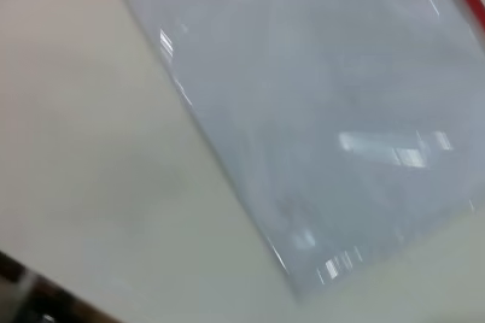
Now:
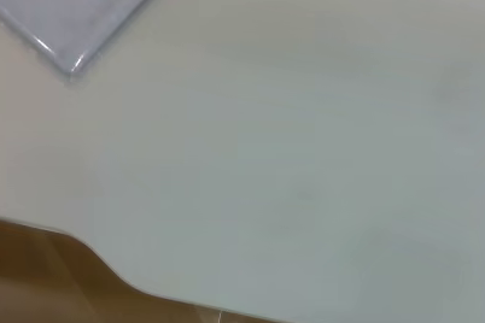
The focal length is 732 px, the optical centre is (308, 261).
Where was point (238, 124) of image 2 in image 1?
out of view
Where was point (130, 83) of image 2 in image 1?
[338, 308]
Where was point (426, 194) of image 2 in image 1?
out of view
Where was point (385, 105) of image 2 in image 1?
out of view
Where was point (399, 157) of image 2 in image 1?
out of view
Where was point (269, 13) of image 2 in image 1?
[460, 286]
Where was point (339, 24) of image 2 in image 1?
out of view
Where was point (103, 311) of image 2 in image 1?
out of view
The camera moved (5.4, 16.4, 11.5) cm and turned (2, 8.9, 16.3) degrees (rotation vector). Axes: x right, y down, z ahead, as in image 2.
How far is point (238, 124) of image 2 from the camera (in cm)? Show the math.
Same point in image 1: out of view, so can't triangulate
Depth by eye: about 43.0 cm
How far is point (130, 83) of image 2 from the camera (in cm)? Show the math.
Same point in image 1: (338, 308)
Lens distortion: small
With the camera's turn undone = (338, 308) rotated by (-2, -8.9, -16.3) degrees = (241, 339)
Disparity in y = 339 - 83 = 256 px
Pixels from centre = 339 - 261 = 78 px
Depth = (focal length * move down - pixels from centre * move ahead) / disparity = (732 * 16.4 - 78 * 11.5) / 256 = (12004.8 - 897) / 256 = 11107.8 / 256 = 43.4 cm
